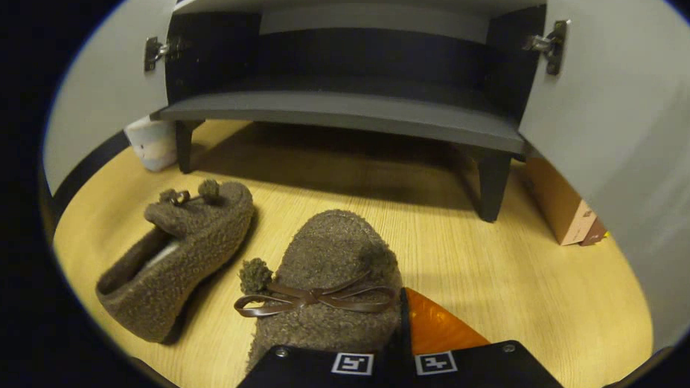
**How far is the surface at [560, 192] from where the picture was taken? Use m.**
Approximately 0.203 meters

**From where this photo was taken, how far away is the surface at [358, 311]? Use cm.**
Approximately 10.5 centimeters

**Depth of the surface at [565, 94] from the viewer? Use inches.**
Approximately 3.7 inches

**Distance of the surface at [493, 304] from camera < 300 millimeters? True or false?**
True

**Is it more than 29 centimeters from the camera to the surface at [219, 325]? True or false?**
False

